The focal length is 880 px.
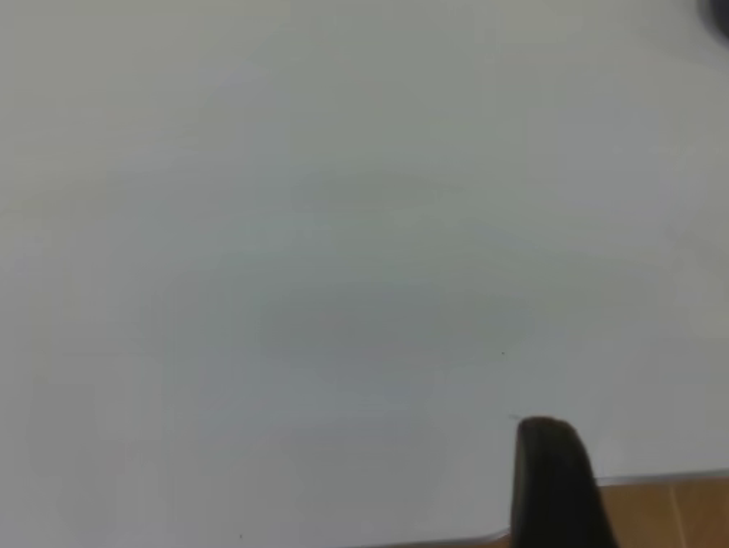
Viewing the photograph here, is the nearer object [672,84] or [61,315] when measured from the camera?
[61,315]

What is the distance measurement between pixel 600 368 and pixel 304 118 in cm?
21.4

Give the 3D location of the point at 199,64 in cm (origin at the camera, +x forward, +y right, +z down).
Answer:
(51.8, -9.6, -12.2)

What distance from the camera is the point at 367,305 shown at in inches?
17.77

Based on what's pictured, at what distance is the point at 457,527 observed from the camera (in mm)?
404

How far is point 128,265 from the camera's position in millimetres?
463

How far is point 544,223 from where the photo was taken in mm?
469

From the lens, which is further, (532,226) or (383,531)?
(532,226)

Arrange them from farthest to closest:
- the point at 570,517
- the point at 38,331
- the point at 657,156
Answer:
the point at 657,156
the point at 38,331
the point at 570,517

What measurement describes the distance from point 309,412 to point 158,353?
82 mm

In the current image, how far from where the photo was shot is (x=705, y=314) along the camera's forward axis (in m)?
0.446

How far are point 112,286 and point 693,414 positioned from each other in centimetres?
29.7

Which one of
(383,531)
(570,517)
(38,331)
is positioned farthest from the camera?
(38,331)

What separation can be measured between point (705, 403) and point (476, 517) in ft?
0.413

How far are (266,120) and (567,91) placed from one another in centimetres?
17.3

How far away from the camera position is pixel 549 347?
44.0cm

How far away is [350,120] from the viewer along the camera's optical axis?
50.0 cm

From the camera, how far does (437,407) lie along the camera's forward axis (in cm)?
42.8

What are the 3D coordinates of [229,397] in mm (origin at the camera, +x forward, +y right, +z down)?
(432, -66, 60)

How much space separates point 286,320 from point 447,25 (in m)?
0.210

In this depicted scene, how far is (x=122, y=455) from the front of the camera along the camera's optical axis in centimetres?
42.1

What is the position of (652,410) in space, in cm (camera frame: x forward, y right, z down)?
(42.5, 14.0, 6.6)

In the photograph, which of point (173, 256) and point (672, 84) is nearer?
point (173, 256)
